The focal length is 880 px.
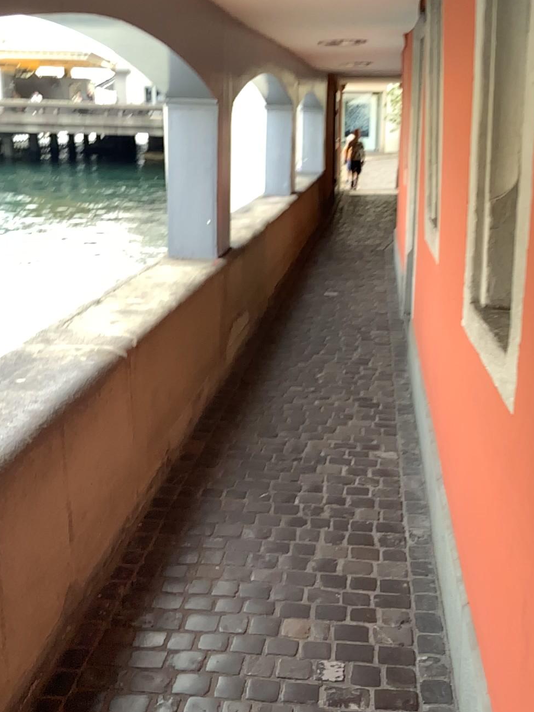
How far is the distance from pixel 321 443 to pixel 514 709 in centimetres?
240

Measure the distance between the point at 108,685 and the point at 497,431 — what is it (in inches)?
49.0

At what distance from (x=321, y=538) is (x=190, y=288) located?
1.51 metres

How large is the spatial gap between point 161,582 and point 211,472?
909 mm

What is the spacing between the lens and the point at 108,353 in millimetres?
3017

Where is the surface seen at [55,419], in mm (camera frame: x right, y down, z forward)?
(-584, 174, 2432)

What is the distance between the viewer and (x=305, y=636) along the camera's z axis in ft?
8.34

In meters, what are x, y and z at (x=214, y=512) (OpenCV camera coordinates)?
(-0.19, 0.59, 3.32)

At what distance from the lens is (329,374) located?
491 cm

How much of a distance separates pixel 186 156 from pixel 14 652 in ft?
10.6

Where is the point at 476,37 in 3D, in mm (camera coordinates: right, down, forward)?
(566, -855, 2334)

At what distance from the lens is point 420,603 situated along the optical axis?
2.71 m

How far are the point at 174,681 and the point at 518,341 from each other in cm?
134

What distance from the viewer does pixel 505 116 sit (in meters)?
2.17

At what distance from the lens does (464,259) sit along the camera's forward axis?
2.54 metres

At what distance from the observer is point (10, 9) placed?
204 centimetres

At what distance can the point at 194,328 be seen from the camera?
166 inches

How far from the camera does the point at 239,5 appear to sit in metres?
4.46
